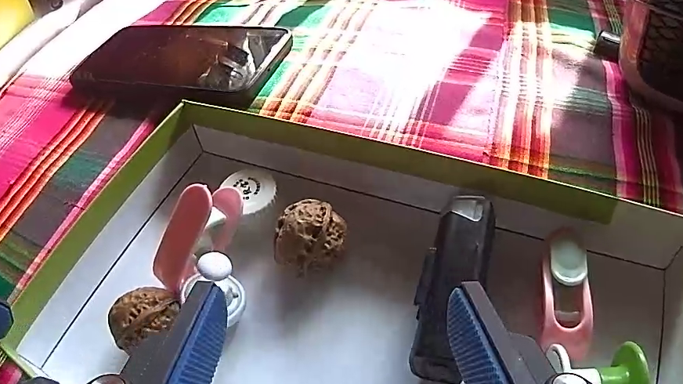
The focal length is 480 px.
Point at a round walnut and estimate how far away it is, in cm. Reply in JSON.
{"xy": [312, 231], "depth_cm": 18.1}
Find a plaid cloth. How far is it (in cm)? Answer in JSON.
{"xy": [464, 54], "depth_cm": 29.1}
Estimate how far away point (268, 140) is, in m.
0.22
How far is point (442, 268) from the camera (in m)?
0.16
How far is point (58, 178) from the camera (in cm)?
26.2
